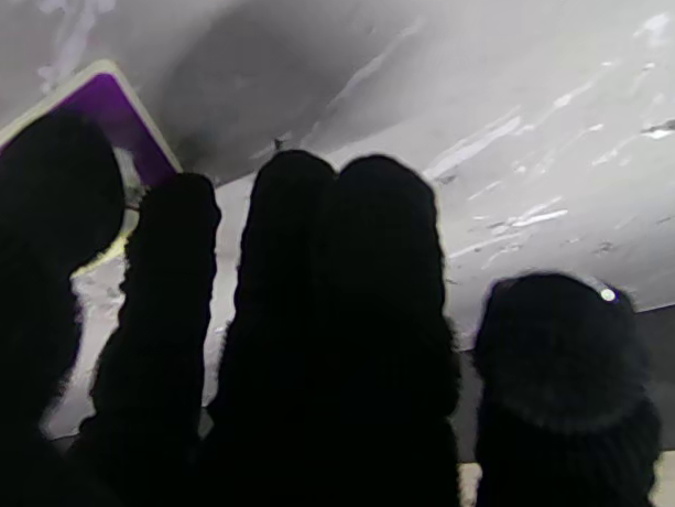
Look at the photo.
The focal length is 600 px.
(1) Depth to the spot at x=42, y=101, please.
Solution: Around 9.9 centimeters.
(2) I'm trying to figure out if the spot at x=491, y=115 or the spot at x=599, y=206 is closer to the camera. Which?
Solution: The nearer one is the spot at x=491, y=115.
(3) What is the distance between the camera and the spot at x=339, y=128?
Solution: It's 13.0 centimeters away.
(4) Find the depth of the spot at x=597, y=265.
Solution: Looks like 28.3 centimeters.
